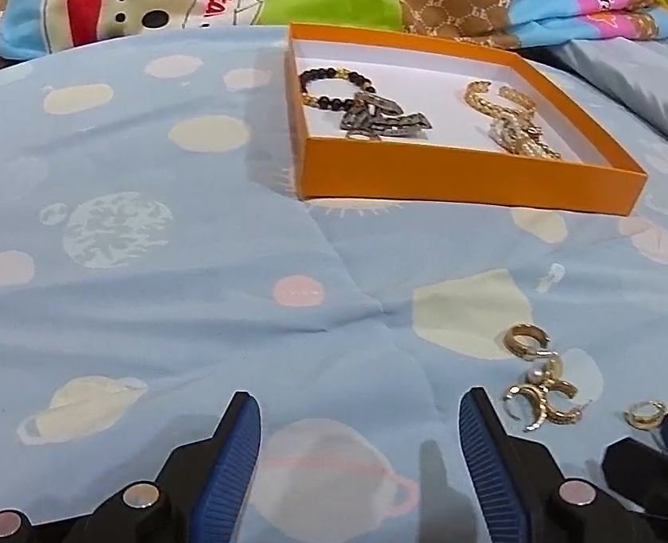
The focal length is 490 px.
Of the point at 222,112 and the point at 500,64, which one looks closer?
the point at 222,112

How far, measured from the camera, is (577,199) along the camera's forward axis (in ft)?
0.829

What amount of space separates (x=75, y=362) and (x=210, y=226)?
0.278 ft

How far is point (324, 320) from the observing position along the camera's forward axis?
178 millimetres

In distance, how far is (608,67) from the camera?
0.443 m

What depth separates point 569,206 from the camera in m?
0.255

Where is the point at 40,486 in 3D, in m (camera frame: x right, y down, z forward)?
(-0.088, 0.063, 0.116)

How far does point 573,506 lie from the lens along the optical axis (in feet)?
0.227

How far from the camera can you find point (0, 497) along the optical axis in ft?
0.360

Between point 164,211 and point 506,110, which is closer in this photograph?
point 164,211

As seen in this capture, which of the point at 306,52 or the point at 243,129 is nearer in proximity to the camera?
the point at 243,129

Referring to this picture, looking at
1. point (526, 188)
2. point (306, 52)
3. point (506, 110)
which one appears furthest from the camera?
point (306, 52)

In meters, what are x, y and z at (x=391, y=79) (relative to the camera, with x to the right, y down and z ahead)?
(0.044, -0.151, 0.362)

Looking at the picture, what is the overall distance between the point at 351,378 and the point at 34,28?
0.405 m

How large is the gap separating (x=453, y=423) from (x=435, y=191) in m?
0.125

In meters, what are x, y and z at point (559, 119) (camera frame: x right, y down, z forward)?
(0.172, -0.117, 0.334)

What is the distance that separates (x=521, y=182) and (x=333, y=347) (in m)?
0.141

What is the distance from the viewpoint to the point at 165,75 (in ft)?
1.049

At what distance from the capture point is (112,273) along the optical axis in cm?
18.1

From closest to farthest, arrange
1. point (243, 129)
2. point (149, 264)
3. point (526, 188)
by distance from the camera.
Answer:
point (149, 264)
point (526, 188)
point (243, 129)

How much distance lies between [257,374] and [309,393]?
18mm

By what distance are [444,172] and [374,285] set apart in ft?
0.247

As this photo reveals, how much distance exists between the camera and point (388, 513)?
0.420 ft
